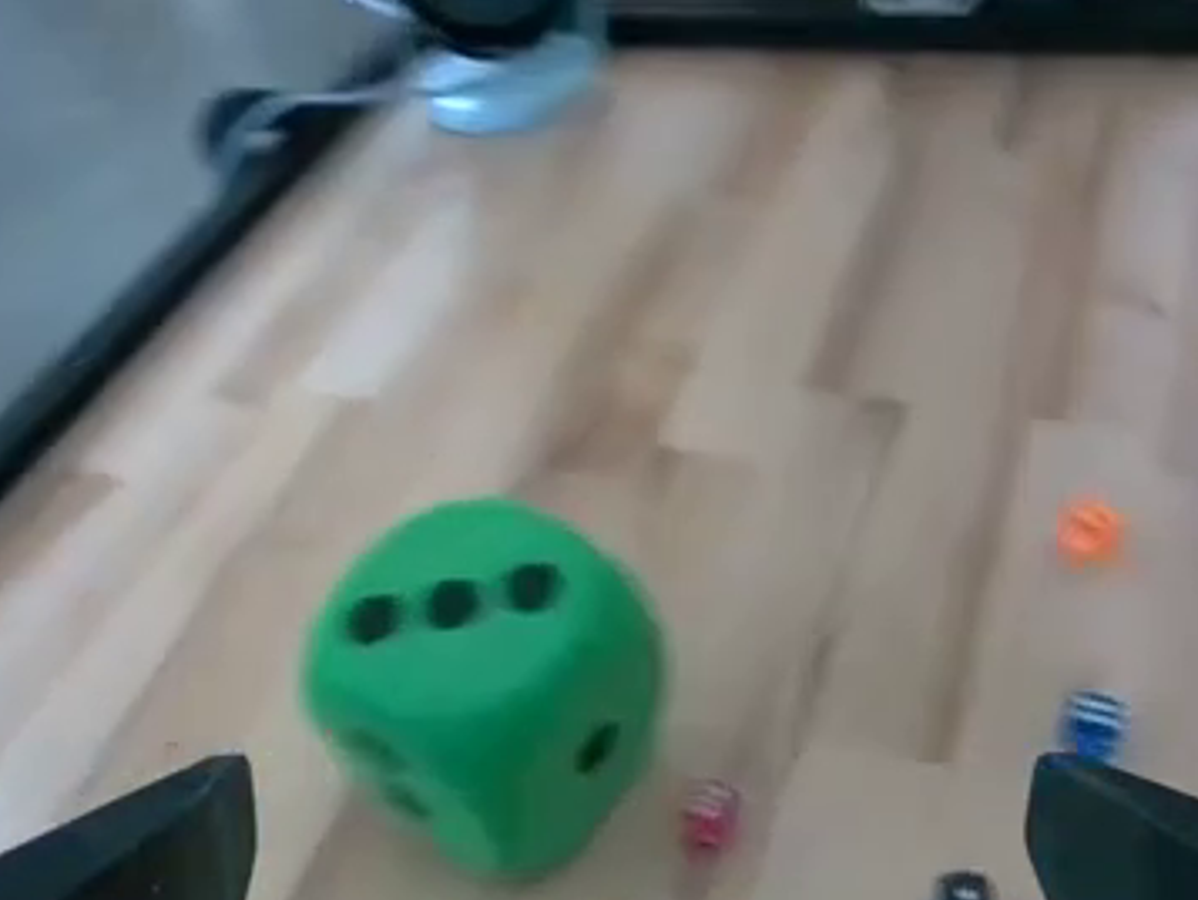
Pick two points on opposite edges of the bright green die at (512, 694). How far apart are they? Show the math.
Real size ≈ 10.1 cm
Edge pixels: (354, 564), (626, 788)
Size in the image = √((626 - 354)² + (788 - 564)²) = 352 px
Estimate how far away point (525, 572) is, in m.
0.293
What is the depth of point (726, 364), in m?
0.451
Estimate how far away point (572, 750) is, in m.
0.286
